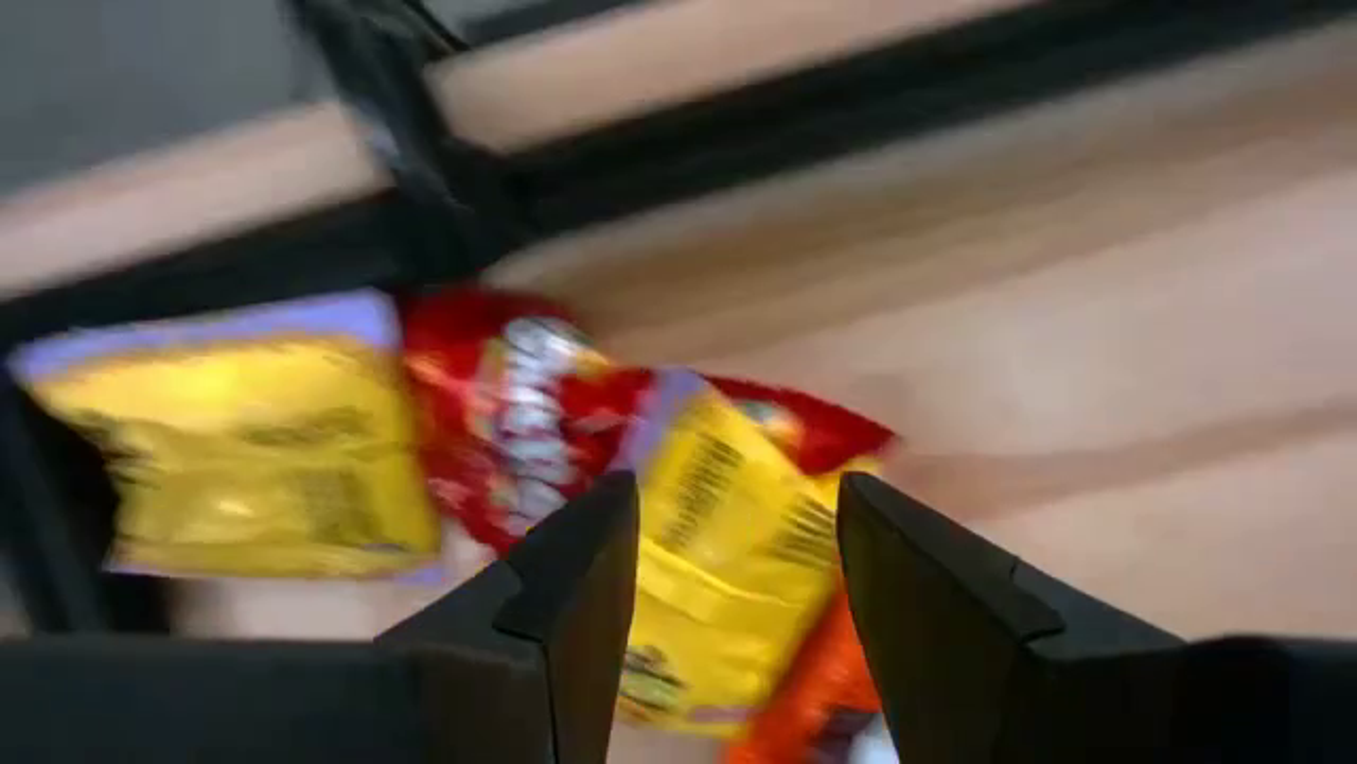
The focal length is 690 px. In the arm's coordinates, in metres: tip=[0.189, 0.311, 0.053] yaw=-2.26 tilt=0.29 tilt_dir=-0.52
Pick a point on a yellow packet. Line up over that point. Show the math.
Yellow packet: at (730, 529)
Going straight down, the gripper lands at: (742, 481)
Error right in the picture: about -0.002 m
Error up in the picture: about -0.010 m
Picture right, in the arm's axes = (cos(yaw), sin(yaw)) = (cos(-2.26), sin(-2.26)) = (-0.636, -0.772)
Picture up, in the arm's axes = (-sin(yaw), cos(yaw)) = (0.772, -0.636)
Move = error right * picture right + error up * picture up = -0.002 * (-0.636, -0.772) + (-0.010) * (0.772, -0.636) = (-0.006, 0.008) m
New position = tip + move = (0.189, 0.311) + (-0.006, 0.008) = (0.183, 0.319) m
Length of the move = sqrt((-0.006)^2 + 0.008^2) = 0.010 m
Lined up before moving (within 0.02 m)? 0.010 < 0.02, so yes
